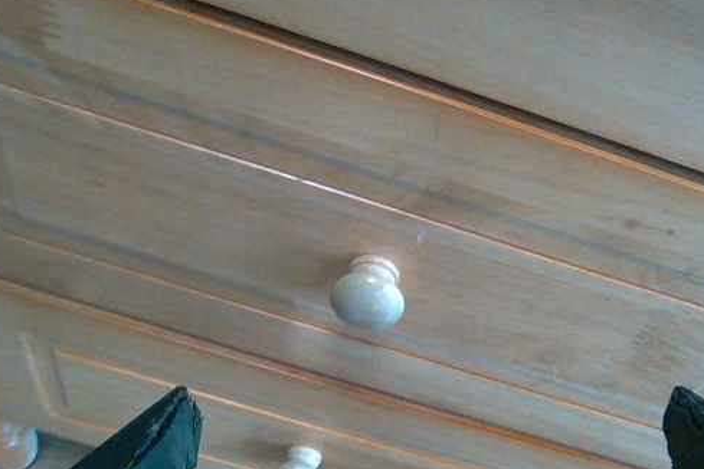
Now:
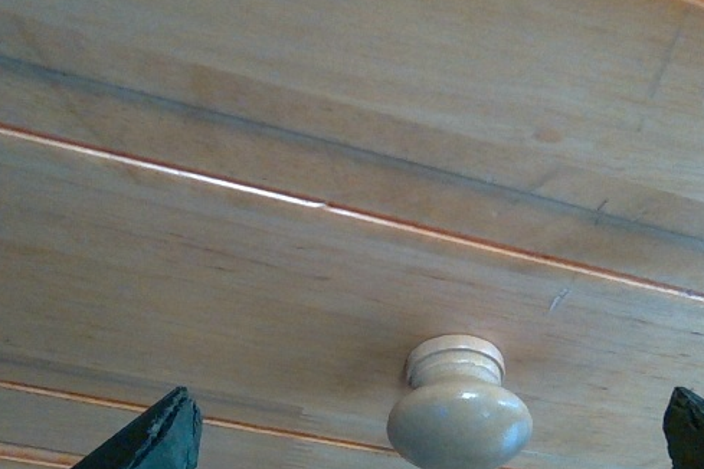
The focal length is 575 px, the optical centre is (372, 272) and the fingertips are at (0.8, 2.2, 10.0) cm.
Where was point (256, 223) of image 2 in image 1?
[269, 186]
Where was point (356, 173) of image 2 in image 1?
[315, 164]
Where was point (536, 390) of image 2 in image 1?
[421, 295]
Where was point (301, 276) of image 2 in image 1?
[291, 215]
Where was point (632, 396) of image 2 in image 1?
[476, 303]
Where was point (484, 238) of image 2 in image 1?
[377, 200]
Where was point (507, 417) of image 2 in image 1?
[387, 295]
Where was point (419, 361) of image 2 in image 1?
[351, 267]
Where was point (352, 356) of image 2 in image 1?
[318, 264]
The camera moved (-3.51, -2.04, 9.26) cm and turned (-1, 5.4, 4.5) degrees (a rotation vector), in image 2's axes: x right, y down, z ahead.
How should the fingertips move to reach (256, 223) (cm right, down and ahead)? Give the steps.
Same point in image 1: (269, 186)
Lens distortion: small
With the camera's turn undone = (269, 186) rotated by (1, -5.4, -4.5) degrees = (205, 184)
Disparity in x = 205 − 256 = -51 px
Pixels from centre = 205 − 372 = -167 px
Depth = (focal length × move right − pixels from centre × move ahead) / disparity = (575 × (-3.51) − (-167) × 9.26) / (-51) = (-2018.25 − (-1546.42)) / (-51) = -471.83 / (-51) = 9.3 cm
Right of the camera = (x − centre x) × depth / focal length = (256 − 372) × 9.3 / 575 = -1.9 cm
Down from the camera = (y − centre y) × depth / focal length = (223 − 272) × 9.3 / 575 = -0.8 cm
From the fingertips = (right, down, depth) − fingertips = (-1.9, -0.8, 9.3) − (0.8, 2.2, 10.0) = (-2.7, -3.0, -0.7) cm
Between the fingers? no
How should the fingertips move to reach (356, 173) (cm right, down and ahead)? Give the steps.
Same point in image 1: (315, 164)
Lens distortion: small
With the camera's turn undone = (315, 164) rotated by (1, -5.4, -4.5) degrees = (250, 159)
Disparity in x = 250 − 356 = -106 px
Pixels from centre = 250 − 372 = -122 px
Depth = (focal length × move right − pixels from centre × move ahead) / disparity = (575 × (-3.51) − (-122) × 9.26) / (-106) = (-2018.25 − (-1129.72)) / (-106) = -888.53 / (-106) = 8.4 cm
Right of the camera = (x − centre x) × depth / focal length = (356 − 372) × 8.4 / 575 = -0.2 cm
Down from the camera = (y − centre y) × depth / focal length = (173 − 272) × 8.4 / 575 = -1.4 cm
From the fingertips = (right, down, depth) − fingertips = (-0.2, -1.4, 8.4) − (0.8, 2.2, 10.0) = (-1.0, -3.6, -1.6) cm
Between the fingers? no
